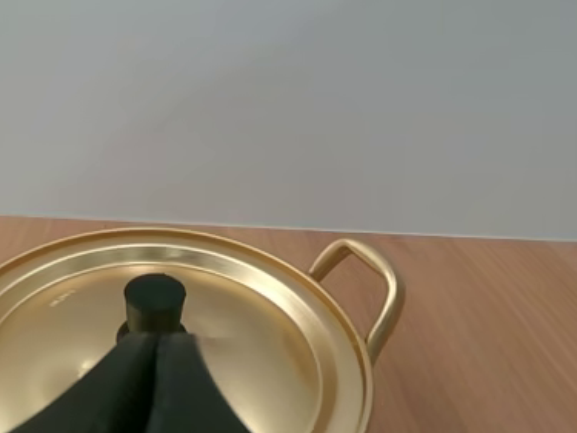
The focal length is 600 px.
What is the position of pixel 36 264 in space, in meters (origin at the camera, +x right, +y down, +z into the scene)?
(-0.114, 0.022, 0.261)

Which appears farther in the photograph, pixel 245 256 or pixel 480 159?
pixel 480 159

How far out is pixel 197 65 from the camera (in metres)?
0.381

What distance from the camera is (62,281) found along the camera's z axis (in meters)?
0.262

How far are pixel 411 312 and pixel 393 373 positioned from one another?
6.2cm

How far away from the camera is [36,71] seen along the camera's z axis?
1.190 ft

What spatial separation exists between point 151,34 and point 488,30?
220 millimetres

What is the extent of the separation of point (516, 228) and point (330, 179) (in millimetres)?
163

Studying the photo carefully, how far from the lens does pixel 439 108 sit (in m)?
0.428

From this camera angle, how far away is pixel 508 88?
1.410ft

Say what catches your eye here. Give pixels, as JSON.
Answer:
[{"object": "black knob", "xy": [154, 299]}]

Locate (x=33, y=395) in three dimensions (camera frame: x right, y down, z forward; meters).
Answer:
(-0.088, 0.062, 0.199)

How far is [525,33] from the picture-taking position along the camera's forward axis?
16.17 inches

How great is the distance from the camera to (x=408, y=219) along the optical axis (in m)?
0.472

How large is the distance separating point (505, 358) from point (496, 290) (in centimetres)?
7.3

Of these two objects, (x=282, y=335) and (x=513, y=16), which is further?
(x=513, y=16)

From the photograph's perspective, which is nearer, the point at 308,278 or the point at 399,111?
the point at 308,278

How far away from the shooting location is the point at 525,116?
0.443 m
